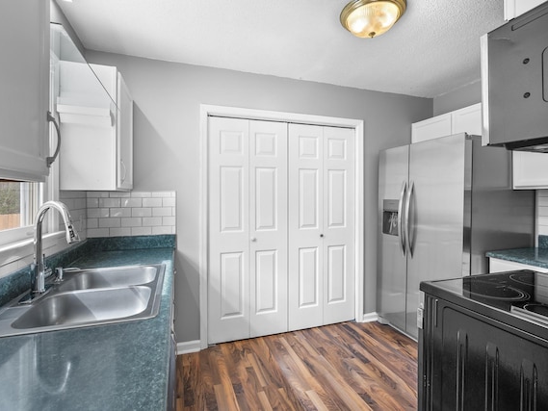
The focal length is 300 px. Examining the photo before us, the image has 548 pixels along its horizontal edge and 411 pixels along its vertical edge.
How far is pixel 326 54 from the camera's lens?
2365 mm

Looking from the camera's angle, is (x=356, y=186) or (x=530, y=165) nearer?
(x=530, y=165)

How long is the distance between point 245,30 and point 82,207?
68.4 inches

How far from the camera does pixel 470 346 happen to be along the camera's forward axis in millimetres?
1060

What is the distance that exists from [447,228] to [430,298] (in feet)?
4.40

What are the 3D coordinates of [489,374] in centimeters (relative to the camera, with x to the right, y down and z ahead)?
(71, 56, 100)

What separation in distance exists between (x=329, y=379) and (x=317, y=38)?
7.94ft

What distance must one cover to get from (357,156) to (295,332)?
6.05 feet

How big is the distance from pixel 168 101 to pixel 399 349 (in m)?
2.84

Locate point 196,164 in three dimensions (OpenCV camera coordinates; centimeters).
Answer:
(-65, -35, 254)

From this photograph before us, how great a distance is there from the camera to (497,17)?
1889 mm

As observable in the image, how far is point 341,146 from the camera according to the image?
304 cm

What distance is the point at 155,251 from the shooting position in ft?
7.49

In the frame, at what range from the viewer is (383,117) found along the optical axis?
318 cm

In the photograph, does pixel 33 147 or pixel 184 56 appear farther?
pixel 184 56

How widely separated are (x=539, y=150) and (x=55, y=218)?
243cm

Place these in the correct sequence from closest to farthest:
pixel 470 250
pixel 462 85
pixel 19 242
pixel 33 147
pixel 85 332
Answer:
pixel 33 147, pixel 85 332, pixel 19 242, pixel 470 250, pixel 462 85

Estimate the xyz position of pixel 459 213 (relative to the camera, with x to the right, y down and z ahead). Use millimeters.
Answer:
(1386, 57, 2252)

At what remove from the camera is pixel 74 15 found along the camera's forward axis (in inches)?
73.3

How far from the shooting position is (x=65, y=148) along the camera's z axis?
1.69m

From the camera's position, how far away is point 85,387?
0.63m

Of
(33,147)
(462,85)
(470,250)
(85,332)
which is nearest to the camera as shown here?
(33,147)

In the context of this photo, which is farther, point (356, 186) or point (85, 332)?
point (356, 186)
